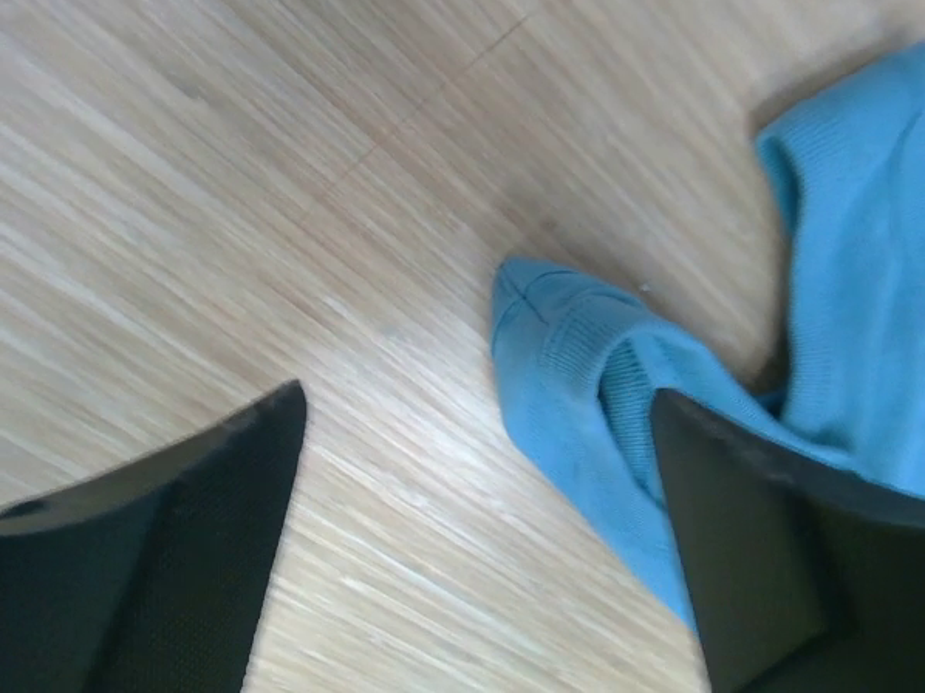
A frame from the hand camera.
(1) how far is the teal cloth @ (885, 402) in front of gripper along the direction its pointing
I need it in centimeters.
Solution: About 6 cm.
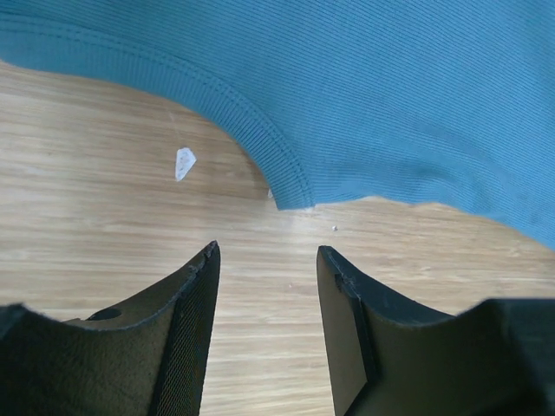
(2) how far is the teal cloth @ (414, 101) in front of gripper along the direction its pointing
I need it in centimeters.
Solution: About 8 cm.
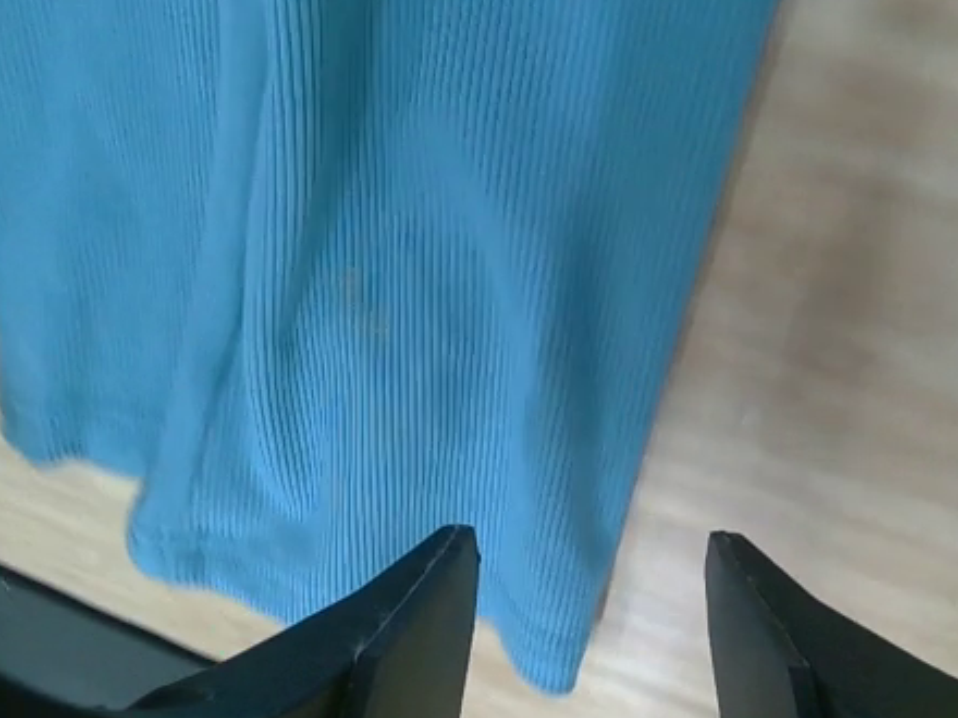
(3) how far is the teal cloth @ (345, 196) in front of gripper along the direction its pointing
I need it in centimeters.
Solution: About 6 cm.
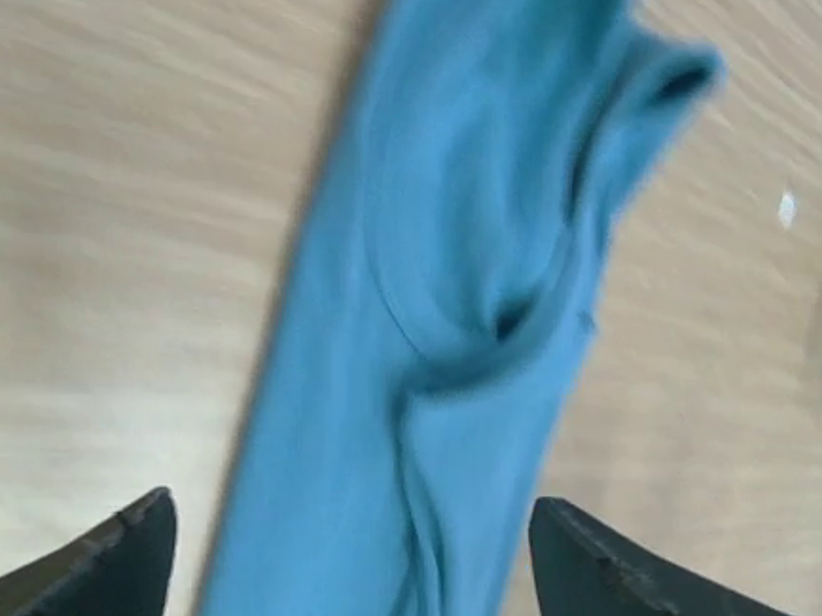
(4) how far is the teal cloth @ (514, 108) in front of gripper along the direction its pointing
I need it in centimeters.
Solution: About 19 cm.
